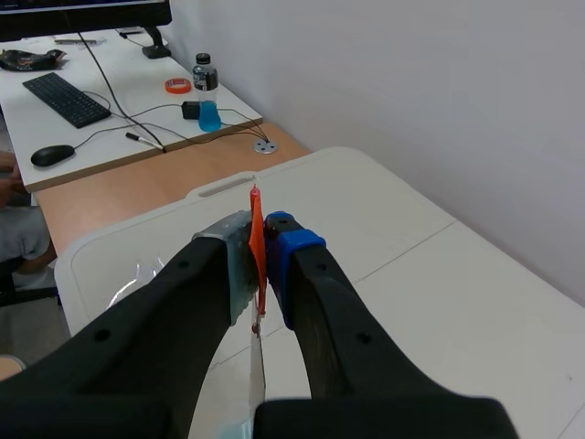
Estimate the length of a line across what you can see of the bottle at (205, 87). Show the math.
Actual size ≈ 22.3 cm
Endpoints: (202, 53), (211, 131)
Size in pixels = √((211 − 202)² + (131 − 53)²) = 79 px
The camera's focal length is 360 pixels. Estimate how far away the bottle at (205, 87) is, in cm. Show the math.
Depth = focal length × actual size / size in pixels = 360 × 22.3 / 79 = 101.6 cm
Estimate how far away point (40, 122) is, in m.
1.069
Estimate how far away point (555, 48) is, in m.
0.490
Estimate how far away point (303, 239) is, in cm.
10.3
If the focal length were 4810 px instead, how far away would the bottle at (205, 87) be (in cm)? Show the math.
Depth = focal length × actual size / size in pixels = 4810 × 22.3 / 79 = 1357.8 cm
